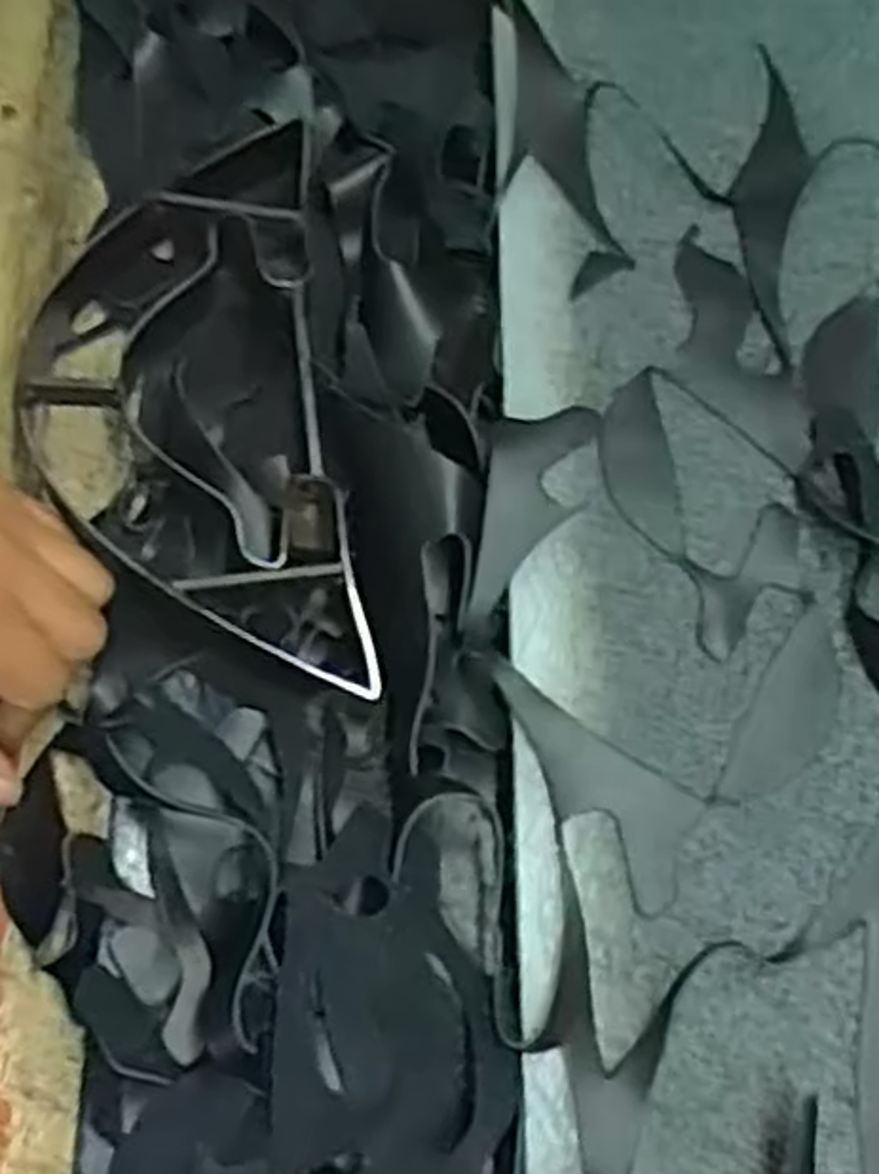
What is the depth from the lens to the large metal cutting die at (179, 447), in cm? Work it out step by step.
Edges: (295, 118), (372, 703)
True size parallel to the image plane ≈ 23.1 cm
Size in the image = √((372 − 295)² + (703 − 118)²) = 590 px
Focal length ≈ 1220 px
Depth = focal length × true size / size in the image = 1220 × 23.1 / 590 = 47.8 cm
